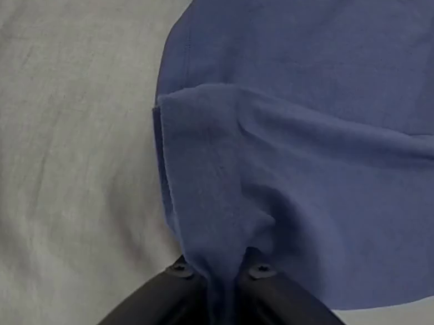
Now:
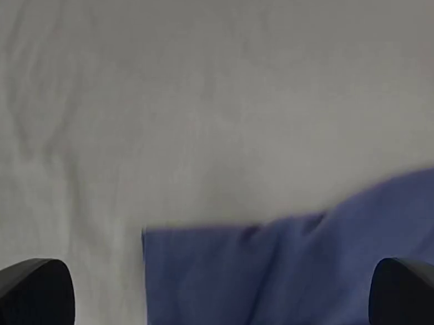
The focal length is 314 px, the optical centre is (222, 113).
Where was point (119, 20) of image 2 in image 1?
out of view
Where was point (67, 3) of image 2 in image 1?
out of view
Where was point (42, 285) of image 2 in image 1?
on the gripper
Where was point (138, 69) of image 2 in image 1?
out of view
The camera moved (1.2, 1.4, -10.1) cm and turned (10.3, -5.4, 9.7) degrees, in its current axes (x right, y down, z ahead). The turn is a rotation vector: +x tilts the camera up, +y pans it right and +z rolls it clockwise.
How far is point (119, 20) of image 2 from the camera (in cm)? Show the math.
In image 1: out of view, so can't triangulate
Estimated depth ≈ 48.6 cm
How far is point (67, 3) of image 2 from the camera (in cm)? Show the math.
In image 1: out of view, so can't triangulate
Estimated depth ≈ 57.1 cm
